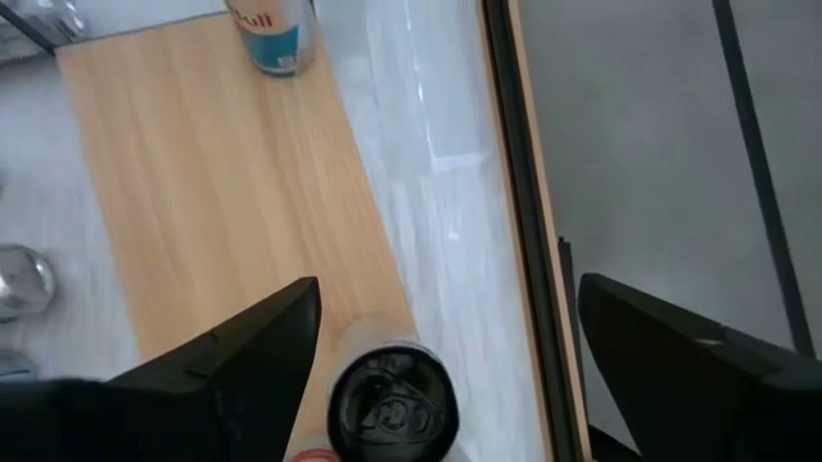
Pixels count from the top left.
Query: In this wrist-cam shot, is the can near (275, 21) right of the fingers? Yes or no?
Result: no
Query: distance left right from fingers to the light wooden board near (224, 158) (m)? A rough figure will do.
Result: left 0.15m
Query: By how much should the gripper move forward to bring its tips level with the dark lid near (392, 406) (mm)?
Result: 33mm
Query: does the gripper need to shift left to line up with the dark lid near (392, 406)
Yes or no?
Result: yes
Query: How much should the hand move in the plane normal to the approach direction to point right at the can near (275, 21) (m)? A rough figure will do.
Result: left 0.09m, up 0.09m
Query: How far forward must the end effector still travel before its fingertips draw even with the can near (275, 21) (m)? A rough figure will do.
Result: 0.19m
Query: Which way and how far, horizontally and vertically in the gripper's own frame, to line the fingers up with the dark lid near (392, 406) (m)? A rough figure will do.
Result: left 0.02m, down 0.07m
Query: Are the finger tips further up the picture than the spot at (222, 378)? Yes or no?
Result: yes
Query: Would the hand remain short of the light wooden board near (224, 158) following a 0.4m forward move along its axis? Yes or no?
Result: no
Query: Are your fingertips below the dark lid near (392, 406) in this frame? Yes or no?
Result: no
